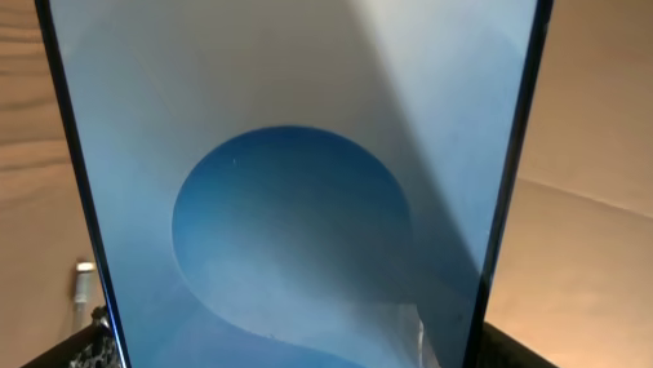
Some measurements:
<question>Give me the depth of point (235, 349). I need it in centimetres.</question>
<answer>8.0 centimetres</answer>
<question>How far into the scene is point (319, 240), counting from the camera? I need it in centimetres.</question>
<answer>7.3 centimetres</answer>
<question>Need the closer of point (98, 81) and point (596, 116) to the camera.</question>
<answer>point (98, 81)</answer>
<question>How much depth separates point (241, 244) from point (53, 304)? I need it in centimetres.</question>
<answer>19.6 centimetres</answer>
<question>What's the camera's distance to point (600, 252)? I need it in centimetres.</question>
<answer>82.2 centimetres</answer>
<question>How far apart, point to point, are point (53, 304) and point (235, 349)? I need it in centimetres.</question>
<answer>25.7 centimetres</answer>
